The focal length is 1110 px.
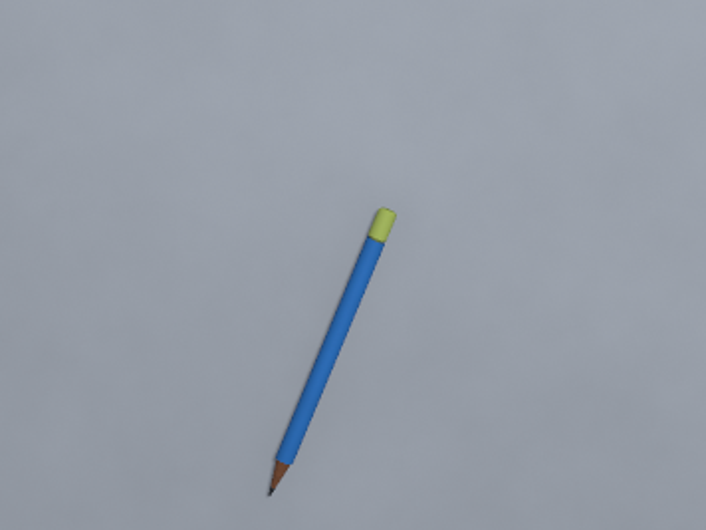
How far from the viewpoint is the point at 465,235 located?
0.403 meters

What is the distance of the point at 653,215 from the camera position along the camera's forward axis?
40.5 centimetres

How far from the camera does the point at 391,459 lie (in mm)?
420

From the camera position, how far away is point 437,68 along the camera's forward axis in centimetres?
39.1

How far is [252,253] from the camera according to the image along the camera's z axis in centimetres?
40.2

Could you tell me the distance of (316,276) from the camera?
1.327 ft

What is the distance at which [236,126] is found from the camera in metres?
0.392
